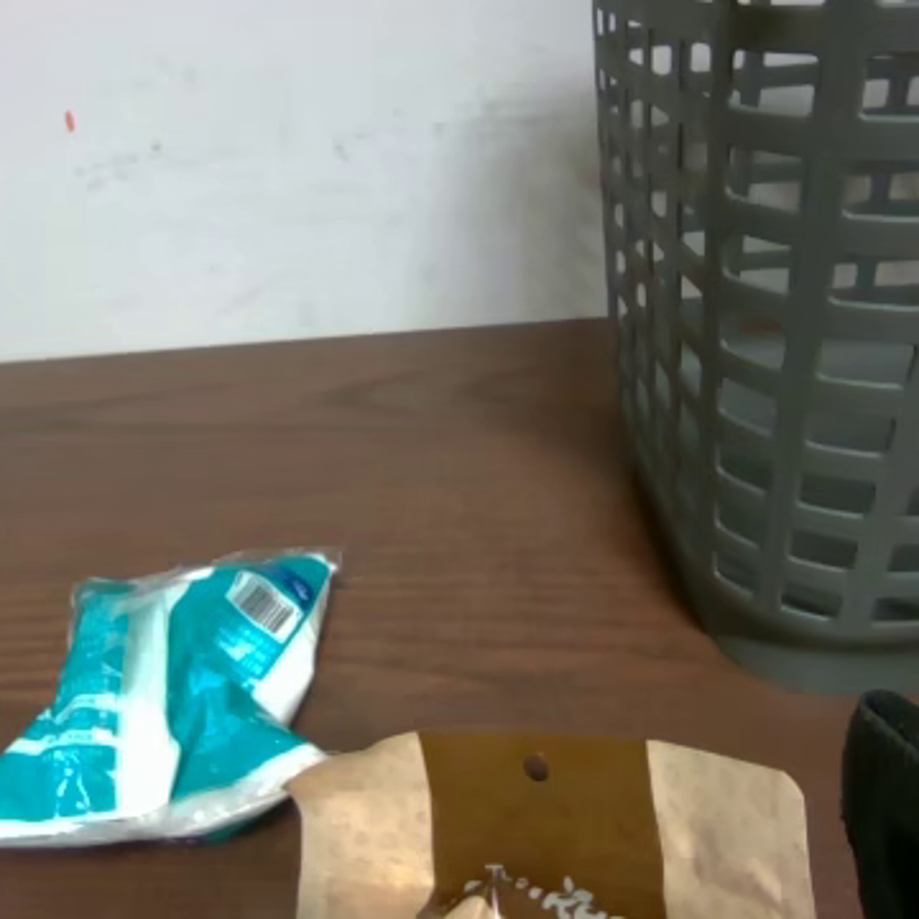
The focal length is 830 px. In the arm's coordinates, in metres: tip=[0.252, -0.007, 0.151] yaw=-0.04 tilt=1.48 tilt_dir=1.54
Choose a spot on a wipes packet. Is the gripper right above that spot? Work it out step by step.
Wipes packet: pixel (159, 754)
Where the gripper would land: below the picture
Error right in the picture ≈ -0.078 m
Error up in the picture ≈ 0.109 m
Picture right, in the arm's axes = (cos(yaw), sin(yaw)) = (cos(-0.04), sin(-0.04)) = (0.999, -0.040)
Picture up, in the arm's axes = (-sin(yaw), cos(yaw)) = (0.040, 0.999)
Move = error right × picture right + error up × picture up = -0.078 × (0.999, -0.040) + 0.109 × (0.040, 0.999) = (-0.074, 0.112) m
Target = tip + move = (0.252, -0.007) + (-0.074, 0.112) = (0.178, 0.105) m
Distance to move = √((-0.074)² + 0.112²) = 0.134 m
Lined up (within 0.02 m)? 0.134 ≥ 0.02, so no
